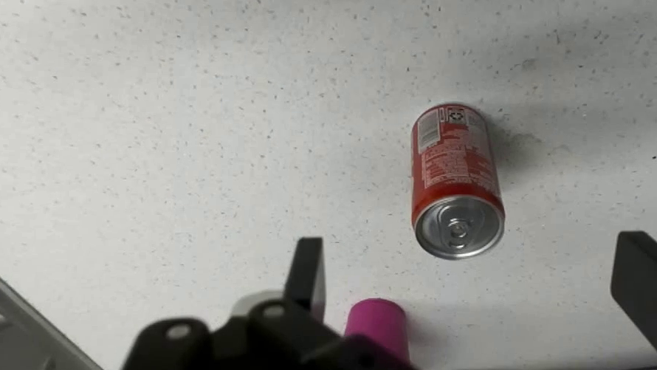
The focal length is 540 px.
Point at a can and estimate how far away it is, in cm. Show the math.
Location: (455, 191)
Edge pixels: (413, 189), (495, 172)
Span in the image = √((495 − 413)² + (189 − 172)²) = 84 px
True span ≈ 5.1 cm
Distance from the camera = focal length × true span / span in the image = 540 × 5.1 / 84 = 32.8 cm
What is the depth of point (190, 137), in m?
0.422
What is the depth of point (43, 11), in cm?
35.9
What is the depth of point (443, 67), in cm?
37.2
